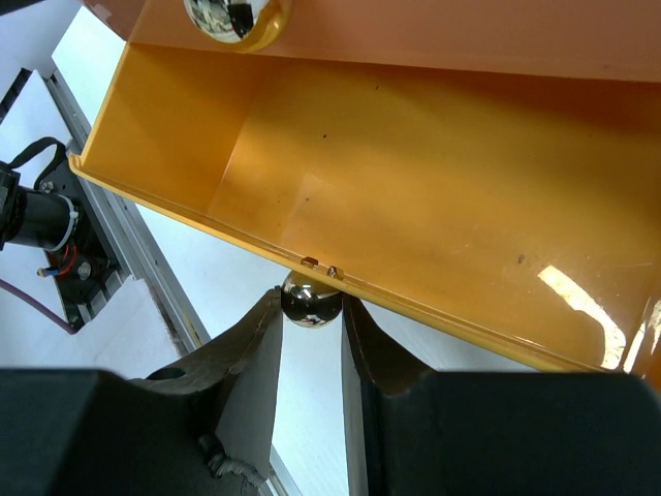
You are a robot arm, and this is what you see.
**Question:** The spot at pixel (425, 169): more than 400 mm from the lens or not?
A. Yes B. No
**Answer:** B.

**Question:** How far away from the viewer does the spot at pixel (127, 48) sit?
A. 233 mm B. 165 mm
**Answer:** B.

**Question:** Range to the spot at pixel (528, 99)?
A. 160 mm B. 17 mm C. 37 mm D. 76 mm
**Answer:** A.

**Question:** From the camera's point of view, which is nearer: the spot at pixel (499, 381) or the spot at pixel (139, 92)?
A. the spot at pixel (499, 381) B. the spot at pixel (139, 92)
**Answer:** A.

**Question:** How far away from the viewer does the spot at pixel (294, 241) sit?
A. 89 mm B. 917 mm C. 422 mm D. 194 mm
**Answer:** D.

